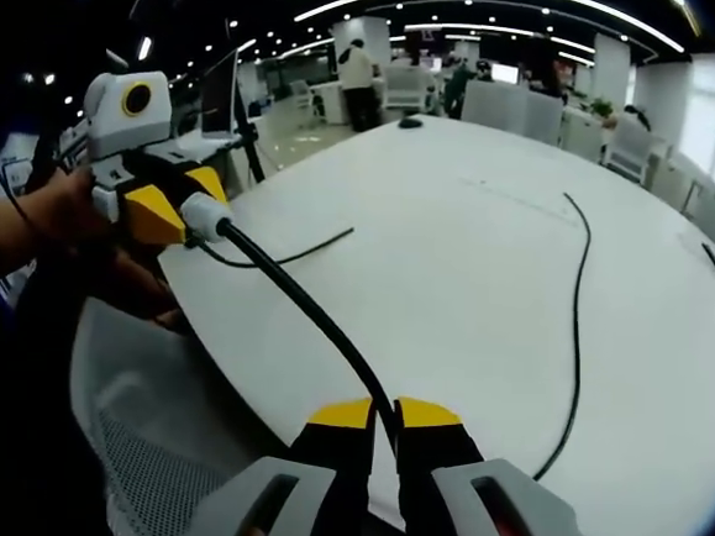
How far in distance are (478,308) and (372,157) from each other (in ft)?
1.77

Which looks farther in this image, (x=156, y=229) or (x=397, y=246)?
(x=397, y=246)

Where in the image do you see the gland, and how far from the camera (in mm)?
(201,215), 104 mm

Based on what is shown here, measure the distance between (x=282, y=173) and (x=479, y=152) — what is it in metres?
0.59

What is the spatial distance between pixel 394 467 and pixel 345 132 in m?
3.98

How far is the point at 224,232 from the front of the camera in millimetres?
105

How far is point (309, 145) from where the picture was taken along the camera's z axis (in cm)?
328.7

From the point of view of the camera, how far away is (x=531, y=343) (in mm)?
249

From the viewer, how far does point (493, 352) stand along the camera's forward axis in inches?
9.94

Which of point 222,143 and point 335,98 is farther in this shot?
point 335,98

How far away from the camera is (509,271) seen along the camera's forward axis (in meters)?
0.33

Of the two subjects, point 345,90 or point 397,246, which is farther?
point 345,90

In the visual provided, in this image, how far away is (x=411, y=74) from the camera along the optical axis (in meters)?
2.37

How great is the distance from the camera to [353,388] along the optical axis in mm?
250

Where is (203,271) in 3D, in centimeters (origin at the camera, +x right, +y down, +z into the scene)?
(-28.4, 0.4, 42.1)

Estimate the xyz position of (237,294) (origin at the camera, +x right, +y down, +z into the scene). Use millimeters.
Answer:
(-183, 40, 368)

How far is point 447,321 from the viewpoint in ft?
0.96

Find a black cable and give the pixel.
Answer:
[305,305]

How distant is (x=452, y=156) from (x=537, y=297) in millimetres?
509
